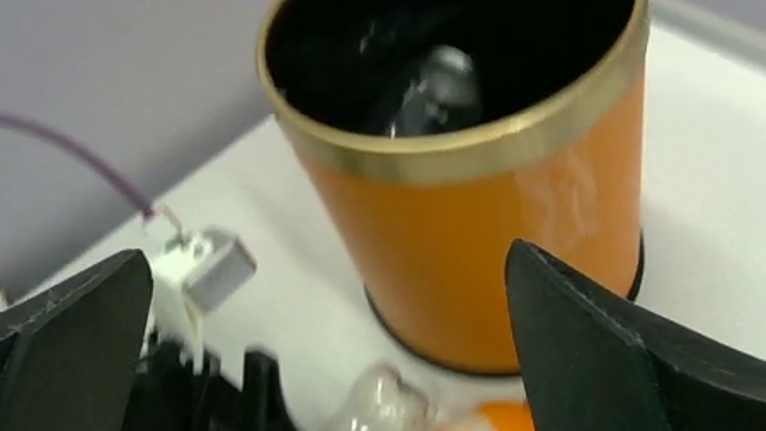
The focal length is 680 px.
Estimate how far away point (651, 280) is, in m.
0.509
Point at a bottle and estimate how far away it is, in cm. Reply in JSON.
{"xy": [433, 86], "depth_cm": 48.6}
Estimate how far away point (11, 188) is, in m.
0.665
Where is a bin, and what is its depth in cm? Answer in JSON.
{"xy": [484, 171], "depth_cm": 32.0}
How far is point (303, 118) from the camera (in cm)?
34.3
